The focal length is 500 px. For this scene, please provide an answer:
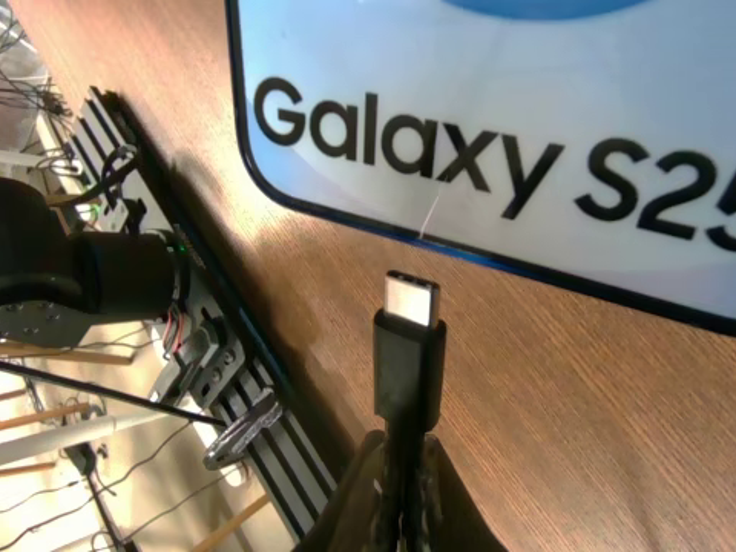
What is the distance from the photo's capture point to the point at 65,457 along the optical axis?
2182mm

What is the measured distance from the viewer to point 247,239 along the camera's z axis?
0.366 metres

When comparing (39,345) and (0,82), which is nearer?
(39,345)

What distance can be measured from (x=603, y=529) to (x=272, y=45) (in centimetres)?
25.4

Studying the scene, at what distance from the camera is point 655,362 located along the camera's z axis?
0.212 meters

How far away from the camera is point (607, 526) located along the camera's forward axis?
0.225 metres

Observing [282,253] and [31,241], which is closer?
[31,241]

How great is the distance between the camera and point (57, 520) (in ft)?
7.303

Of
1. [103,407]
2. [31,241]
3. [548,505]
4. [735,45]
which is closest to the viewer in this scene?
[735,45]

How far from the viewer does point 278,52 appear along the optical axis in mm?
62

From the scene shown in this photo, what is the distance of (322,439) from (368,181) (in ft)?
0.925

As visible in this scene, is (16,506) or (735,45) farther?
(16,506)

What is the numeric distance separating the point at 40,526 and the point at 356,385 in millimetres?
2678

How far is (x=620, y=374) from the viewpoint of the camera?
0.221m

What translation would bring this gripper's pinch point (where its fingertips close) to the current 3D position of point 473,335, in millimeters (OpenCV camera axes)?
(49, -3, 169)

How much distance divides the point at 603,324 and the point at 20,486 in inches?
115.05

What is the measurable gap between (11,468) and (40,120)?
63.11 inches

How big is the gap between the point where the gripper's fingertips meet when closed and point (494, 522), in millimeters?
200

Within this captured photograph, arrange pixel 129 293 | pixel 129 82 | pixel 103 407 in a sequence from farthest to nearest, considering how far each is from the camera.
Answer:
pixel 103 407, pixel 129 82, pixel 129 293

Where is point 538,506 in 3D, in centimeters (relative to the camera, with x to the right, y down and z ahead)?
(8.7, 11.7, 24.5)

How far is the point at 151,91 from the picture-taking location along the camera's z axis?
1.414 ft

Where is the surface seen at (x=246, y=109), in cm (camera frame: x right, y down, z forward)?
(-1.6, -2.2, 6.8)

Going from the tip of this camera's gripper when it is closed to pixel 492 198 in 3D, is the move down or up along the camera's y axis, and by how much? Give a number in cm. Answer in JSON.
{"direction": "up", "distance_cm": 4.3}

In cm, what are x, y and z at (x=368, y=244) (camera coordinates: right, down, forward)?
(0.1, -1.9, 30.2)

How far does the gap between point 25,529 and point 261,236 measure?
9.121ft

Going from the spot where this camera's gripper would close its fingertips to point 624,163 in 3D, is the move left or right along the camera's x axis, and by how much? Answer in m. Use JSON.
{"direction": "right", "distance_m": 0.017}

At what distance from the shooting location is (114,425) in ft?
6.146
